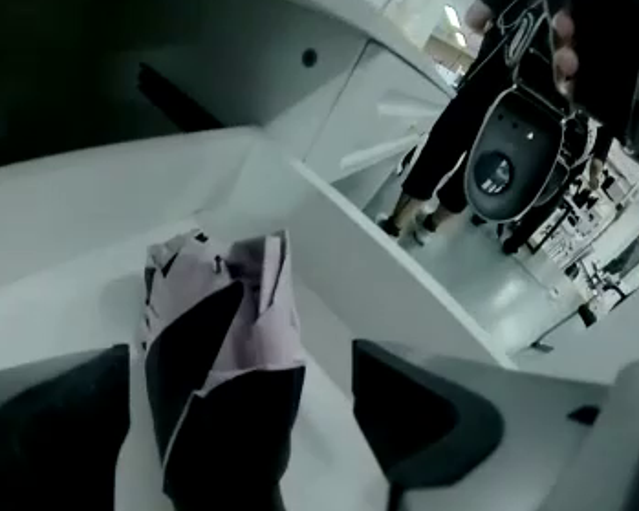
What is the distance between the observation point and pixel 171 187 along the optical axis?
0.172m

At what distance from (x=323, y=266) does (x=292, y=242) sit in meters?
0.033

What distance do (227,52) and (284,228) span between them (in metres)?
0.182

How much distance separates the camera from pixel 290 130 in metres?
0.221

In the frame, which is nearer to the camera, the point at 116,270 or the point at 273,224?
the point at 116,270

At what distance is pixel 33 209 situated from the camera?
93 millimetres

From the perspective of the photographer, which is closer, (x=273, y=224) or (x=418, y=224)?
(x=273, y=224)

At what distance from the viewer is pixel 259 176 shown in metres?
0.224

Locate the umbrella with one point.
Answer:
(216,290)

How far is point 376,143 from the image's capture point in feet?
1.178

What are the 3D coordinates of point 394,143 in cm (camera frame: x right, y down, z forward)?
(13.0, -17.9, 44.1)

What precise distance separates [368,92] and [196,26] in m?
0.199

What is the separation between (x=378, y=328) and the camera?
0.731ft

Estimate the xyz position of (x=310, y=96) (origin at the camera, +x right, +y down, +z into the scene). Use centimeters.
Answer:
(-0.2, -12.6, 20.0)

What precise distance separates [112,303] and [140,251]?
1.80 inches

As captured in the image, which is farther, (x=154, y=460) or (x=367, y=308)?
(x=367, y=308)

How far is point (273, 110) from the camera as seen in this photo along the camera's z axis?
21.9 cm

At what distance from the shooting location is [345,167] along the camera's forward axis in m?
0.310
